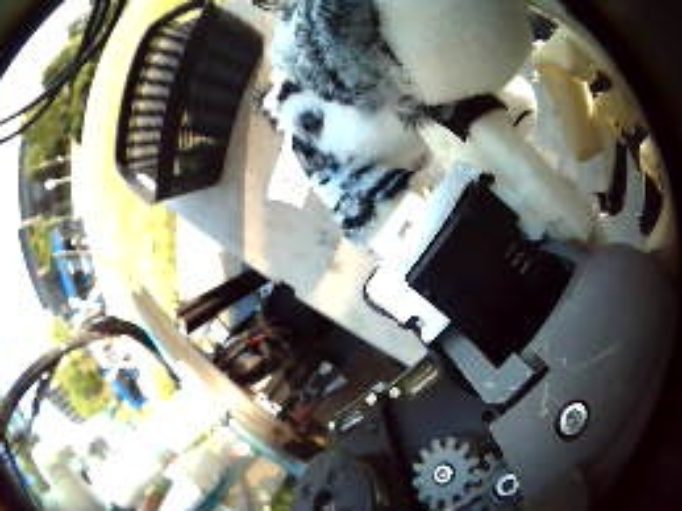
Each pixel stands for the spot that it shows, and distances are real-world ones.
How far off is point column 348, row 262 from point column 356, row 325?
12 centimetres.
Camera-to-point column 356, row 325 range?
35 centimetres.
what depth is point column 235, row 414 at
25 centimetres.
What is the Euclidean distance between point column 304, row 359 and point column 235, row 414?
17 centimetres.
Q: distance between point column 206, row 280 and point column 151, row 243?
102 centimetres.
